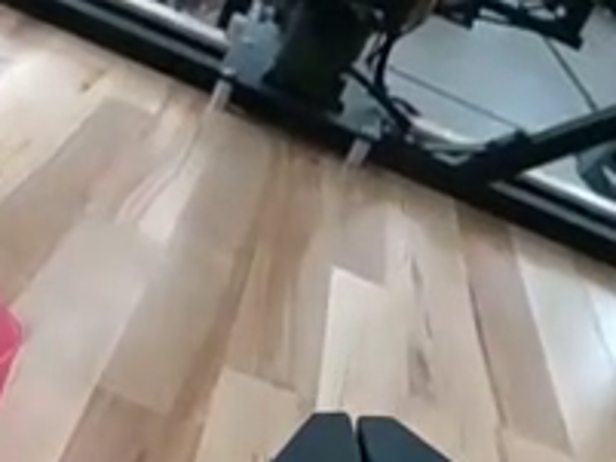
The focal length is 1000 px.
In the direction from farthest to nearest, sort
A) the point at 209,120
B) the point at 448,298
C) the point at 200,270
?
the point at 209,120
the point at 448,298
the point at 200,270

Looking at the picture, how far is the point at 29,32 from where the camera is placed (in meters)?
0.716

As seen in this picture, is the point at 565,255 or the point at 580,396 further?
the point at 565,255

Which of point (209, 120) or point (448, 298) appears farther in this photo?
point (209, 120)

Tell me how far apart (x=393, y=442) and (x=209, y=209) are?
48.3cm

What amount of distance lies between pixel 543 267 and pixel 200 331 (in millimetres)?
348

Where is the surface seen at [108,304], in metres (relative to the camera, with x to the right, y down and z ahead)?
(-0.088, 0.033, 0.435)

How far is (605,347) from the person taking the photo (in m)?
0.634

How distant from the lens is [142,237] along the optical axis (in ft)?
1.659

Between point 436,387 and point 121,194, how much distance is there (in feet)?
0.649

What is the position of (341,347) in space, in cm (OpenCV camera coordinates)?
(1.6, 5.8, 48.8)

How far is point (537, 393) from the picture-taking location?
0.534 meters

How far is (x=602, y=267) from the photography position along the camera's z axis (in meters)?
0.776

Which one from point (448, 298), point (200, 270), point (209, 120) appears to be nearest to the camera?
point (200, 270)

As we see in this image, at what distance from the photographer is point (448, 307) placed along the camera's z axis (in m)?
0.586

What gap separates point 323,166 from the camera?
2.351 ft

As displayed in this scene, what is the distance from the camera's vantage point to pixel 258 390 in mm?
423

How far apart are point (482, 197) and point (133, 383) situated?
44.8cm

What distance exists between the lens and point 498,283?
654 millimetres

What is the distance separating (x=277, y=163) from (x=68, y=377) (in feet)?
1.088

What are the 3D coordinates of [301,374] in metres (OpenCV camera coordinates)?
(-0.003, 0.066, 0.448)

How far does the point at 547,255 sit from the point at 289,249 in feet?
0.858
